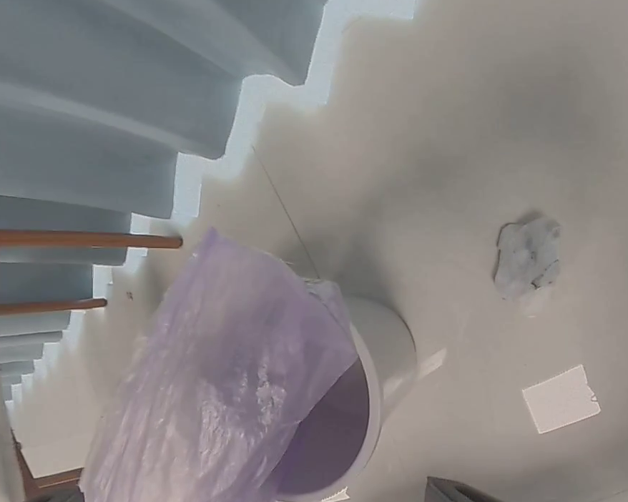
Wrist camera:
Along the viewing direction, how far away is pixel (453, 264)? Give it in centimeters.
50 cm
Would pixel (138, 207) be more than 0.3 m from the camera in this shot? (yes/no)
Yes
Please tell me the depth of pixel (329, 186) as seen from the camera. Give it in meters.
0.61 m
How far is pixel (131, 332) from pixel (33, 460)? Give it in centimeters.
111 cm
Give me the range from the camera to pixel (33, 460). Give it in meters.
1.19 m
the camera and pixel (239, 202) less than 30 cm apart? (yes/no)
No
